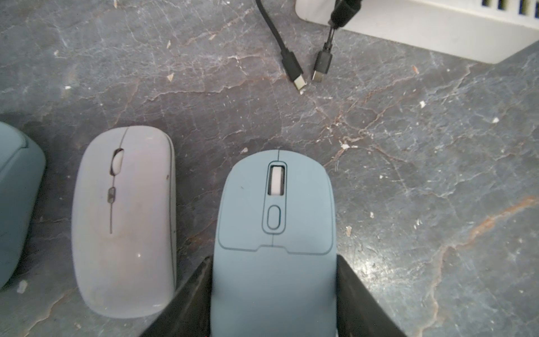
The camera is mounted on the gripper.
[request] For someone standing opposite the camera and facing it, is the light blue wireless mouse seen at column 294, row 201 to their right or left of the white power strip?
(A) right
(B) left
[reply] A
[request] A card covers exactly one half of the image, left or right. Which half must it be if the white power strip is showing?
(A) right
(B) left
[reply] B
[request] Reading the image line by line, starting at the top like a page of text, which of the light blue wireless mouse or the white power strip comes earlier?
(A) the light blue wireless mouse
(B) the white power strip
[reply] B
